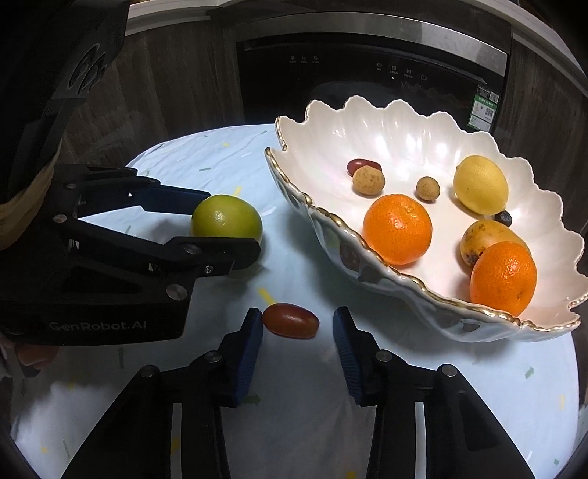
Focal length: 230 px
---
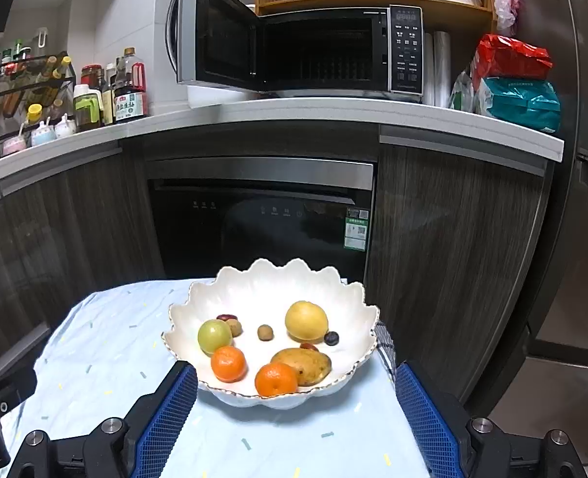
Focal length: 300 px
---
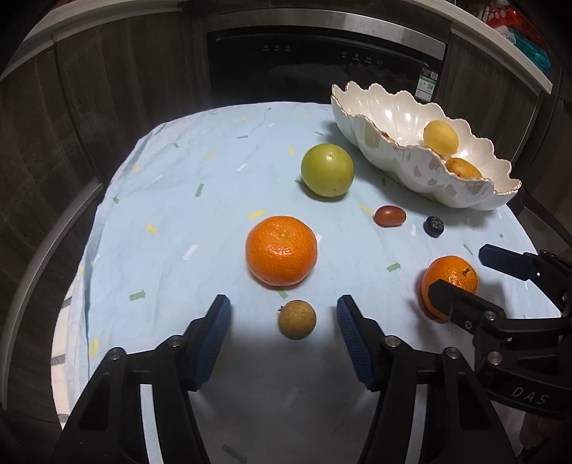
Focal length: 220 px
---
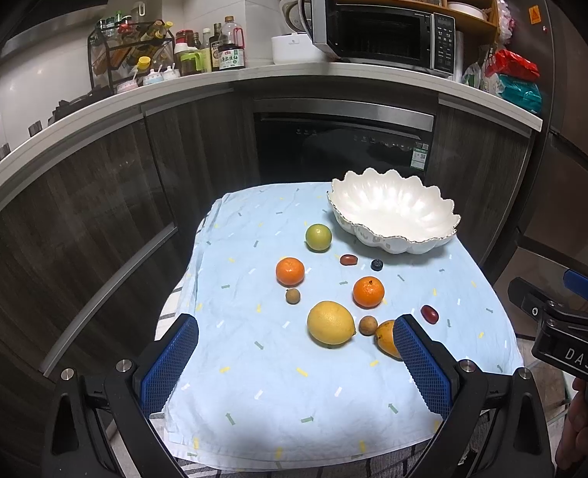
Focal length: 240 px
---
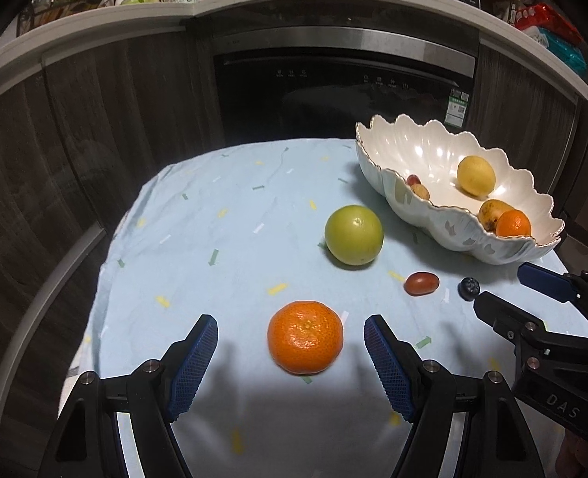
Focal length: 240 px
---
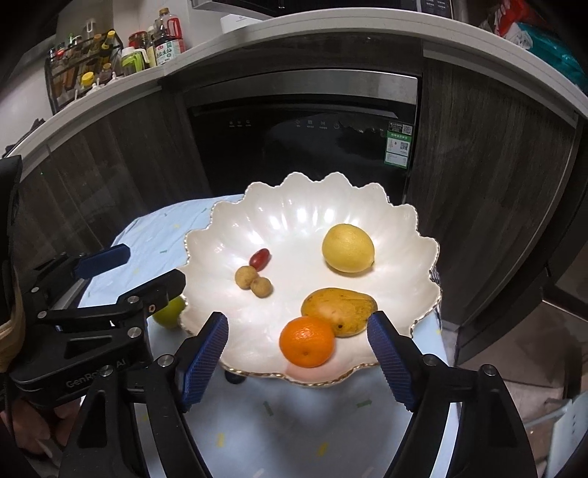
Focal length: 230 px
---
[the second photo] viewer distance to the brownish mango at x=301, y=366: 33.0 cm.
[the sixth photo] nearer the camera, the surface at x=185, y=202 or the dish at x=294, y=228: The dish at x=294, y=228.
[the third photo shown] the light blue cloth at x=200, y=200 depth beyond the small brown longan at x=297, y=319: 7.5 cm.
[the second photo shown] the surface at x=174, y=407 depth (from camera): 8.4 cm.
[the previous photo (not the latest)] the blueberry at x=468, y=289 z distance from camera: 16.5 cm.
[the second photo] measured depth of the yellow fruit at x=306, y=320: 39.7 cm.
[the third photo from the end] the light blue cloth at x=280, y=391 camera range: 24.2 cm.
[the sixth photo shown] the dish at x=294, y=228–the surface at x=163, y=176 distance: 51.4 cm.
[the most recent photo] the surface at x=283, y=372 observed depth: 16.3 cm.
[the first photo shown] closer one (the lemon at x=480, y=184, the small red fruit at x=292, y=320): The small red fruit.
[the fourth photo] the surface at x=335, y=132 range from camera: 68.1 cm.
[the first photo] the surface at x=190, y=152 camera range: 27.1 cm.
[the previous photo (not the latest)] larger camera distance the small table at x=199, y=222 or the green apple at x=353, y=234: The small table.
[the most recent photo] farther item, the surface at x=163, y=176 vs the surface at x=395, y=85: The surface at x=163, y=176.
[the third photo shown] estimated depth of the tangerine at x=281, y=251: 12.4 cm.
